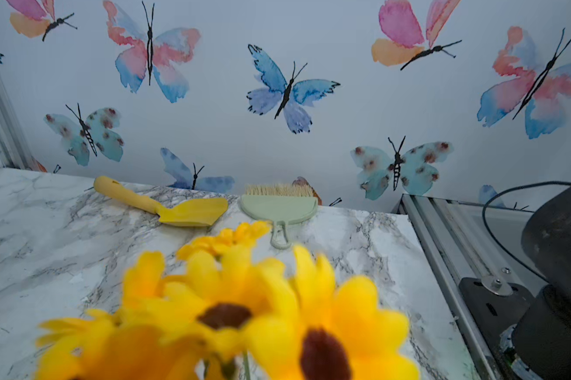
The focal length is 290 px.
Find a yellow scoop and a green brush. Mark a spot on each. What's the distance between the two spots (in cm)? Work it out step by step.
Yellow scoop: pixel (198, 211), depth: about 40.1 cm
Green brush: pixel (282, 204), depth: about 44.8 cm
Difference in the image plane: about 11.7 cm
Depth difference = 44.8 - 40.1 = 4.7 cm
Distance = sqrt(difference in the image plane^2 + depth difference^2) = sqrt(11.7^2 + 4.7^2) = 12.6 cm
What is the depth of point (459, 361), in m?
0.261
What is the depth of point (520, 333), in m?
0.238
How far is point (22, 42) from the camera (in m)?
0.484
